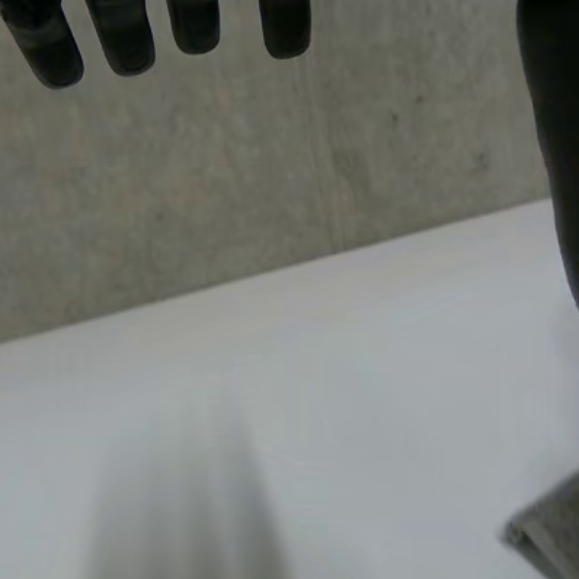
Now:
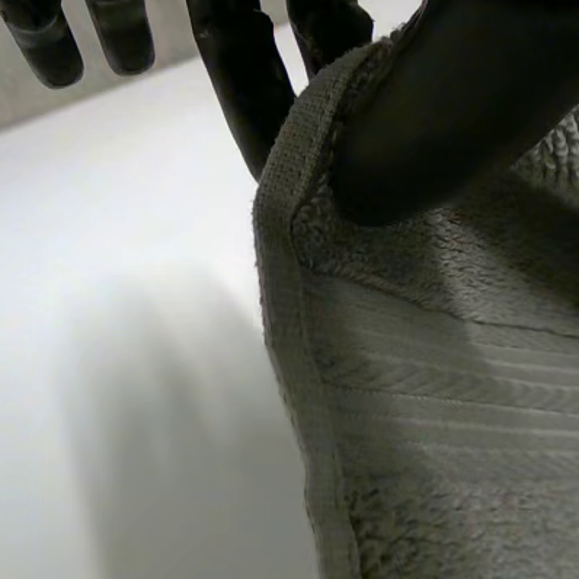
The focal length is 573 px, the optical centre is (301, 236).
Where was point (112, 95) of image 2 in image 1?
[297, 269]
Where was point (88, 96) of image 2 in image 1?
[274, 268]
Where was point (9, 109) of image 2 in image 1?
[204, 273]
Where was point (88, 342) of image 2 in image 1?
[265, 559]
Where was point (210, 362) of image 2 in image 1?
out of view
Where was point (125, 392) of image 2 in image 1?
out of view
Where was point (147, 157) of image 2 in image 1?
[332, 344]
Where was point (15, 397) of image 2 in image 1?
out of view
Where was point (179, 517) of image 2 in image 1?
out of view
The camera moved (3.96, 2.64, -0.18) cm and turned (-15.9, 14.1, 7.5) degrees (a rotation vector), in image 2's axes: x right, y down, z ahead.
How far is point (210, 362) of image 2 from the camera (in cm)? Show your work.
In image 1: out of view, so can't triangulate
Depth by eye ≈ 27.3 cm
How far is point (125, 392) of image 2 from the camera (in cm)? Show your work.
In image 1: out of view, so can't triangulate
Depth by eye ≈ 26.8 cm
